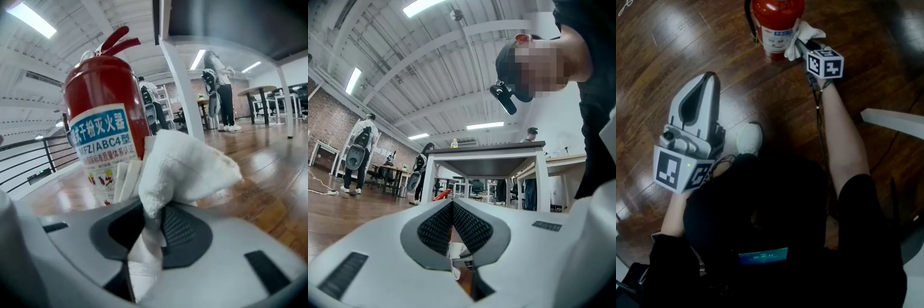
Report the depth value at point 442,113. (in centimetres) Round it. 319
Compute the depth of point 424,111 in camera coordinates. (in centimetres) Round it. 279
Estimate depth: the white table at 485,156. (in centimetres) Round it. 54
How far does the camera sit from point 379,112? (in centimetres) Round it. 286
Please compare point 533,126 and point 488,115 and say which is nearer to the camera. point 533,126
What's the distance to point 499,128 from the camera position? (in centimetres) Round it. 362
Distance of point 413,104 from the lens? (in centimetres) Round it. 270
